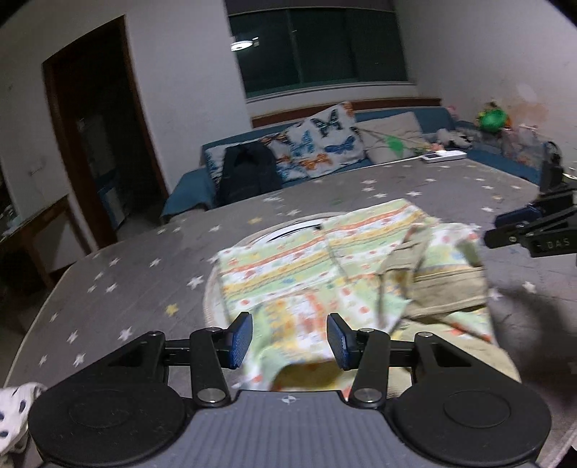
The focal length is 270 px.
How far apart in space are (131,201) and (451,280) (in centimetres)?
379.8

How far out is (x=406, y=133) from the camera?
1.84m

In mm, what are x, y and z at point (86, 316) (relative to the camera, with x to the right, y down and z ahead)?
(-340, 106, 340)

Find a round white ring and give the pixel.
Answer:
(288,232)

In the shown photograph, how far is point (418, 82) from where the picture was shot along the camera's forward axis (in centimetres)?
238.6

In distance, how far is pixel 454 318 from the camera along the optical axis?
8.06 inches

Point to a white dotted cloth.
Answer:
(14, 414)

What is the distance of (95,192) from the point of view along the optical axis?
1979mm

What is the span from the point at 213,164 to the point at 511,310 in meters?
1.84

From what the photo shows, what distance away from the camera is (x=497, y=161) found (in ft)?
4.79

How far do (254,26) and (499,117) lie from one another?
7.997 ft

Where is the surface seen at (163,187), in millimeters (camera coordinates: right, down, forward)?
(-1019, -529, 1931)

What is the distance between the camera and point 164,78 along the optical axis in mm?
1527

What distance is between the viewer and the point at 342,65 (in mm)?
2373

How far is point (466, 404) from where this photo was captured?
0.05 m

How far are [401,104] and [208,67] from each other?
6.002ft

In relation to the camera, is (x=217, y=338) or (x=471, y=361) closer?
(x=471, y=361)

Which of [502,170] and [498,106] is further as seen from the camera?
[498,106]
